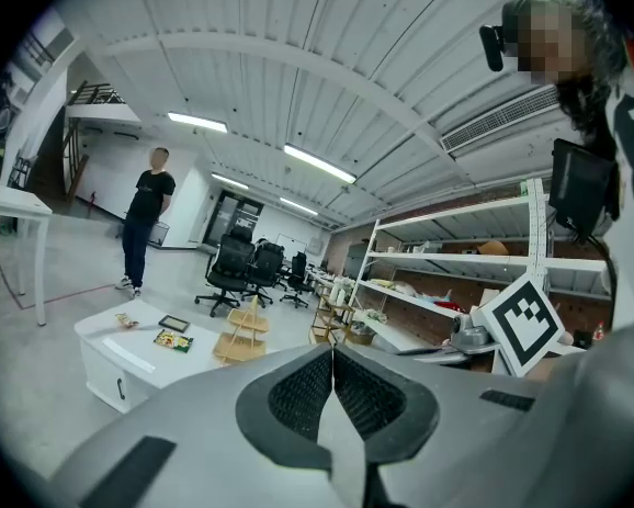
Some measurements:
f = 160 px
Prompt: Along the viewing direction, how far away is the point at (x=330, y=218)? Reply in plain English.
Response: Close to 5.47 meters.

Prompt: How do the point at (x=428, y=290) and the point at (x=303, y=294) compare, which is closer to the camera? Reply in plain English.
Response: Looks like the point at (x=428, y=290).

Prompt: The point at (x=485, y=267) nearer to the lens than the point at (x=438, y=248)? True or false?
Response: True

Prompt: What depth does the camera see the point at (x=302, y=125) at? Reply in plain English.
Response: 2.19 meters, roughly.

